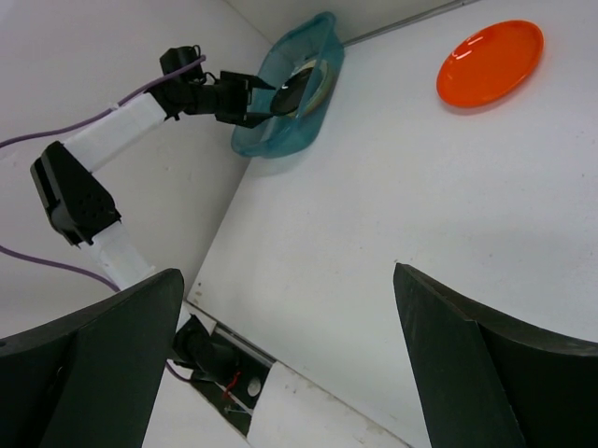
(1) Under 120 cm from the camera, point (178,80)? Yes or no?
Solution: Yes
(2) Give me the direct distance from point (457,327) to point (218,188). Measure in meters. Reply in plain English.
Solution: The distance from point (457,327) to point (218,188) is 0.908 m.
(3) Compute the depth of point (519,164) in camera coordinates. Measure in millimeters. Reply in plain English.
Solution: Point (519,164) is at a depth of 458 mm.
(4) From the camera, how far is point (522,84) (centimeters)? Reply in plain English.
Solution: Seen from the camera, point (522,84) lies at a depth of 50.3 cm.
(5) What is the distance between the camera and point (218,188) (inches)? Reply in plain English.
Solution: The range from the camera to point (218,188) is 37.5 in.
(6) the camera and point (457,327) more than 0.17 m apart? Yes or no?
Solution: No
